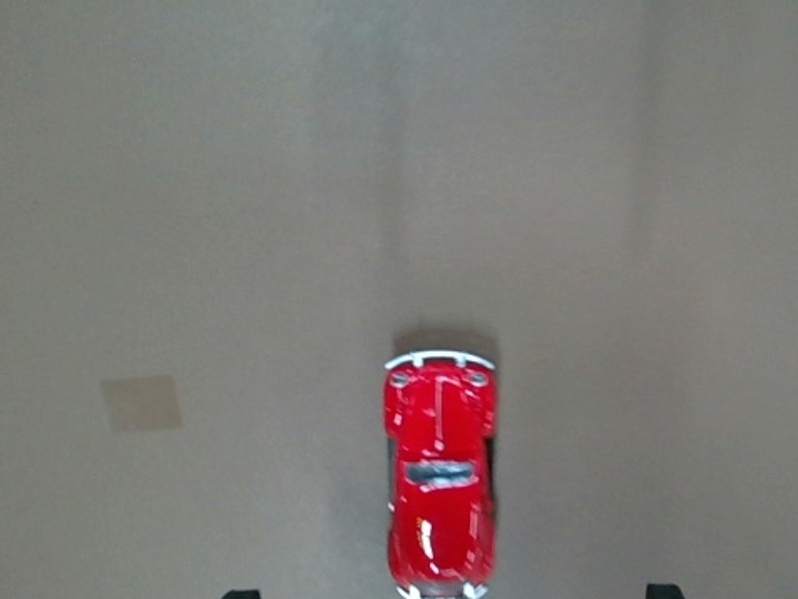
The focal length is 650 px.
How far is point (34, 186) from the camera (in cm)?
24.2
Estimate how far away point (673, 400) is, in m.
0.29
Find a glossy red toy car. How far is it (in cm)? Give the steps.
Location: (439, 394)
Endpoints: (390, 478), (491, 478)
Apparent size = 491 − 390 = 101 px
Physical size ≈ 4.0 cm
Distance from the camera = focal length × physical size / apparent size = 650 × 4.0 / 101 = 25.7 cm
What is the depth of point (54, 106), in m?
0.23
